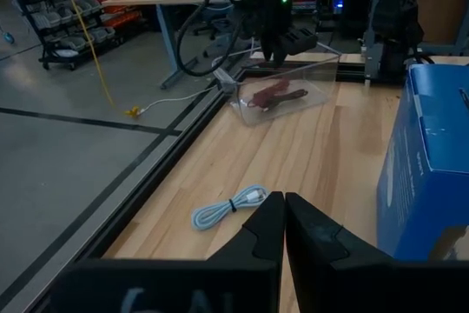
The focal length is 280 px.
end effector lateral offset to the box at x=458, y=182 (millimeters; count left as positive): -114
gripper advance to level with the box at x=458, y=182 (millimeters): 66
